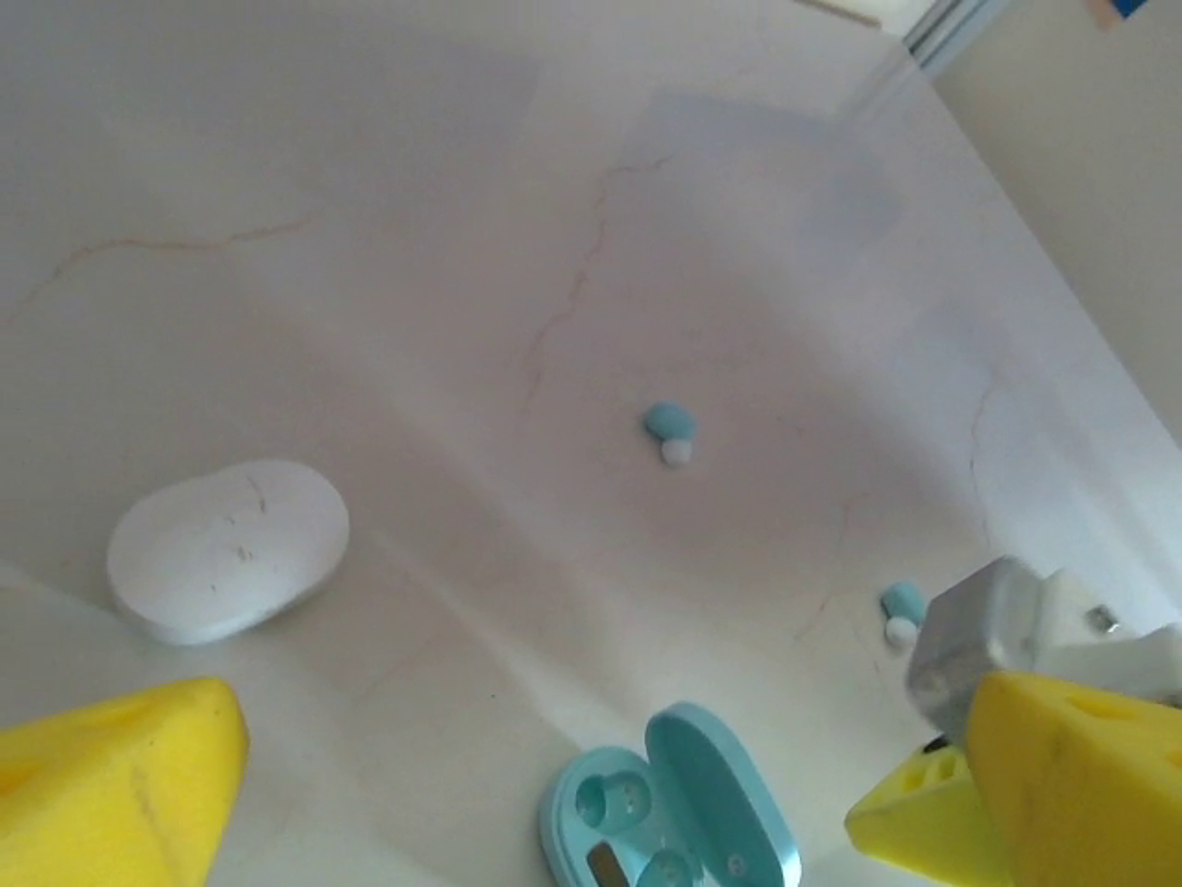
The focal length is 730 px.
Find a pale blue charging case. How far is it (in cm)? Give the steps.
Position in the image: (691, 812)
Edge pixels: (545, 794), (771, 794)
Span in pixels = 771 - 545 = 226 px
Real span ~ 6.3 cm
Distance from the camera = focal length * real span / span in pixels = 730 * 6.3 / 226 = 20.3 cm
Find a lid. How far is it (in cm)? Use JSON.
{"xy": [728, 817], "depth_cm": 20.1}
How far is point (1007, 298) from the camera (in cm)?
55.1
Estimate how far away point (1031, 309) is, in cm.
56.0
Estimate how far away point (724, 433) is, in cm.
33.2
